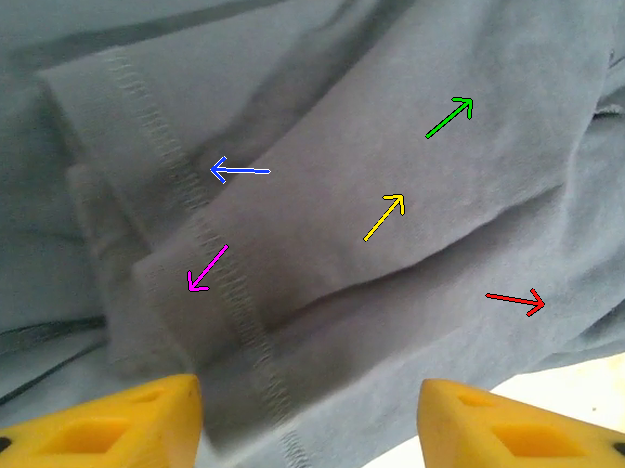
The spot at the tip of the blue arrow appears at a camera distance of 11.7 centimetres.
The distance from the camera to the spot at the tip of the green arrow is 12.4 centimetres.
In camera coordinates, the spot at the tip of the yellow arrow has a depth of 11.5 centimetres.
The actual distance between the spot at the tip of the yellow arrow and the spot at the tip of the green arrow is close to 3.7 centimetres.
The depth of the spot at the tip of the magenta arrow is 10.3 centimetres.
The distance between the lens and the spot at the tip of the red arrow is 15.8 centimetres.
